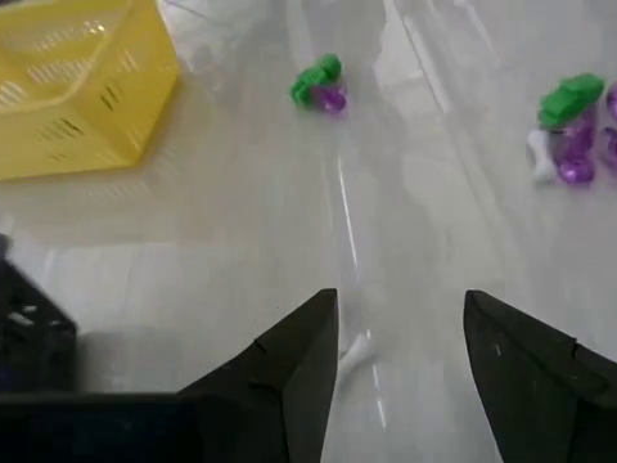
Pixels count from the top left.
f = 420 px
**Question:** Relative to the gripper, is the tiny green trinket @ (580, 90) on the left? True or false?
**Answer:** False

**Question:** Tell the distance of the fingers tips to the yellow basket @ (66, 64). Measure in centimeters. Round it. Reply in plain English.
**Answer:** From the fingertips, the distance to the yellow basket @ (66, 64) comes to 32 cm.

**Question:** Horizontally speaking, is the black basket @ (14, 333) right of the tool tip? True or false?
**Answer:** False

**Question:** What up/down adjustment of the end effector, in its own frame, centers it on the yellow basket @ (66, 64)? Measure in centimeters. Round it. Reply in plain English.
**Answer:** The up/down move of the end effector in its own frame that lines it up with the yellow basket @ (66, 64) is 7 cm up.

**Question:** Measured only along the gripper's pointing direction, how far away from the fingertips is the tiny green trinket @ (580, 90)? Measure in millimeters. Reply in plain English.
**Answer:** The fingertips would come level with the tiny green trinket @ (580, 90) after a forward move of 90 mm.

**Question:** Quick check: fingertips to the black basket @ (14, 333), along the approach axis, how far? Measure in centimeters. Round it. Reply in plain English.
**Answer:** The gripper's remaining advance to be level with the black basket @ (14, 333) is 2 cm.

